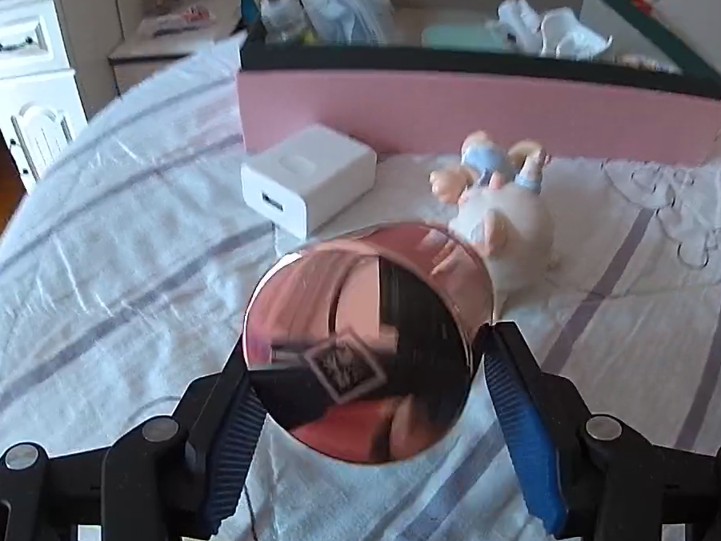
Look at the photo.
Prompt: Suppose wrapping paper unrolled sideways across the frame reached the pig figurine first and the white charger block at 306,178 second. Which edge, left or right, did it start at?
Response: right

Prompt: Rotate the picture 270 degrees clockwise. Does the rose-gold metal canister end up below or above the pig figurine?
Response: below

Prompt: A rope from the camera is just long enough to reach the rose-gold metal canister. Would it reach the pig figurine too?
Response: no

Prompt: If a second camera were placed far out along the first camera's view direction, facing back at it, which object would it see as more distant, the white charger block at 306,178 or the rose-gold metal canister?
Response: the rose-gold metal canister

